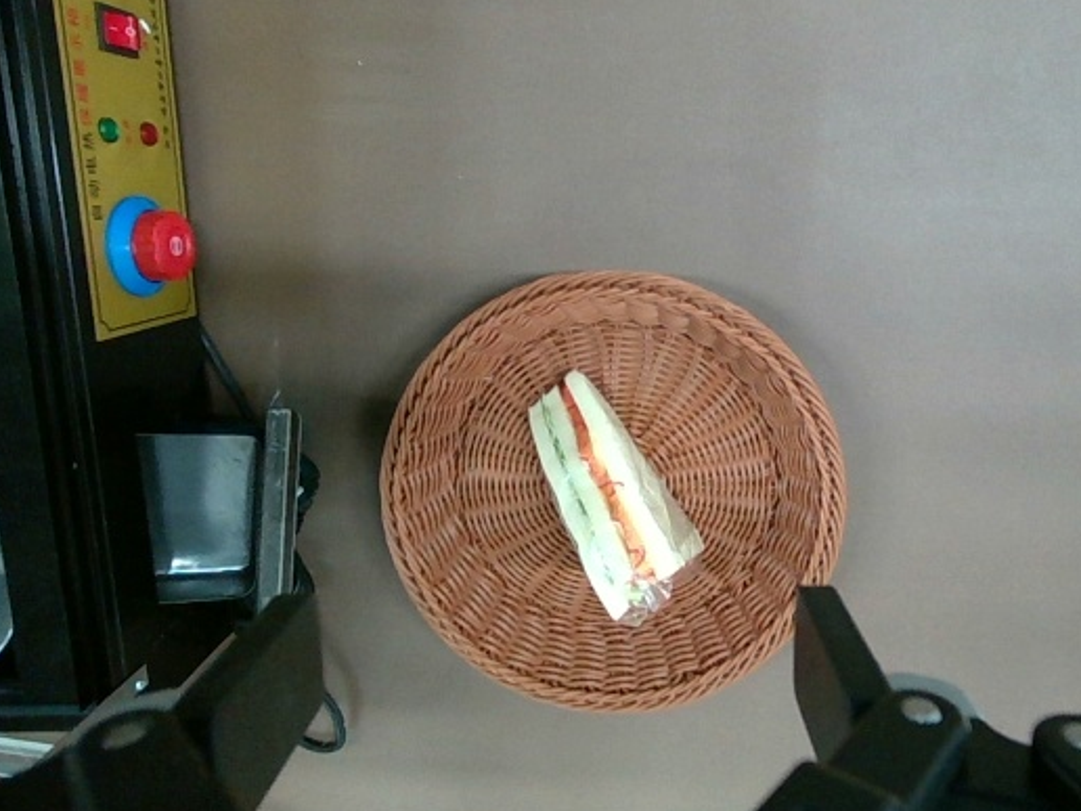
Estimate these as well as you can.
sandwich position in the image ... (x=610, y=499)
